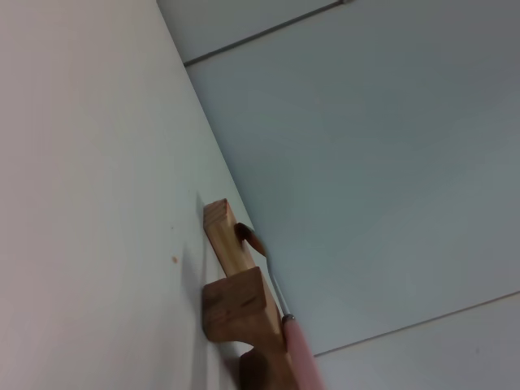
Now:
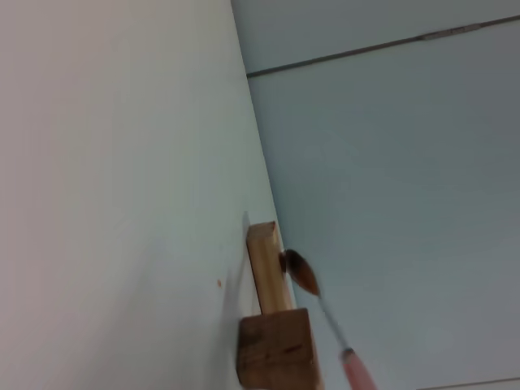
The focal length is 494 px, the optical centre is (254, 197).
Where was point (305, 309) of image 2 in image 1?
[258, 267]
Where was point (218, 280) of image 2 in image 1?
[174, 257]
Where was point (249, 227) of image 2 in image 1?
[204, 207]
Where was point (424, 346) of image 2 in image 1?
[396, 288]
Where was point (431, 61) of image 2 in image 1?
[354, 23]
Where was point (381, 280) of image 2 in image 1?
[346, 235]
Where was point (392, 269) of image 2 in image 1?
[354, 223]
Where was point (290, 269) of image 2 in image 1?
[246, 240]
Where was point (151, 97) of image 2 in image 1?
[78, 107]
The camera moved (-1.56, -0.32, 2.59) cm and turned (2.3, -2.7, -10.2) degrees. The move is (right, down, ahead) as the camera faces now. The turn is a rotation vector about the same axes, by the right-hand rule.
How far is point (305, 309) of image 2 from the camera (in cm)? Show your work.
Match in image 1: (258, 267)
Lens distortion: small
With the camera's turn undone = (258, 267) rotated by (-2.3, 2.7, 10.2) degrees = (267, 289)
Shift in x = 267 - 305 = -38 px
Pixels from centre = 267 - 254 = 13 px
Depth = (focal length * move right - pixels from centre * move ahead) / shift = (494 * (-1.56) - 13 * 2.59) / (-38) = (-770.64 - 33.67) / (-38) = -804.31 / (-38) = 21.2 cm
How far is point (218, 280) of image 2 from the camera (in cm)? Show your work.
Match in image 1: (174, 257)
Lens distortion: small
With the camera's turn undone = (174, 257) rotated by (-2.3, 2.7, 10.2) degrees = (186, 264)
Shift in x = 186 - 218 = -32 px
Pixels from centre = 186 - 254 = -68 px
Depth = (focal length * move right - pixels from centre * move ahead) / shift = (494 * (-1.56) - (-68) * 2.59) / (-32) = (-770.64 - (-176.12)) / (-32) = -594.52 / (-32) = 18.6 cm
